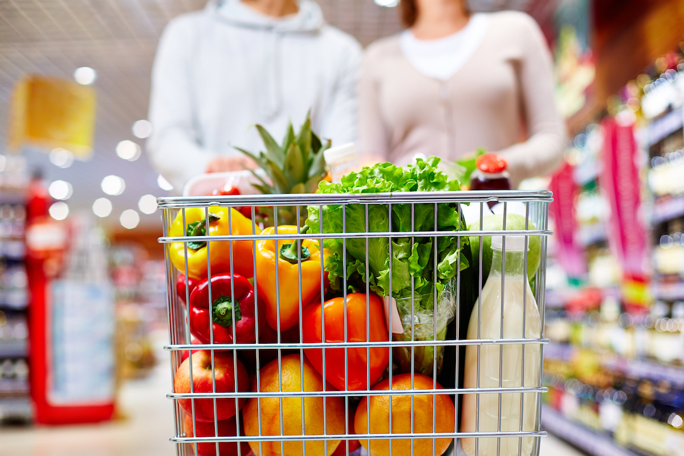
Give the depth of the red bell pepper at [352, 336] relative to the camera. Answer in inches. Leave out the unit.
35.0

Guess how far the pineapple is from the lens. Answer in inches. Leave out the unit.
42.5

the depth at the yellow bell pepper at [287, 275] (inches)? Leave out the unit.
35.9

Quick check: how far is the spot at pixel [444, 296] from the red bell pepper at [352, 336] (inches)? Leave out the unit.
4.2

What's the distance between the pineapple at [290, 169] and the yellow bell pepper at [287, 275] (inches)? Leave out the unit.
8.2

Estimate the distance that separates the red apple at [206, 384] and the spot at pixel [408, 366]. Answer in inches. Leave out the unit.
8.4

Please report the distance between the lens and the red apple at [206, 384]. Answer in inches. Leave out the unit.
35.3

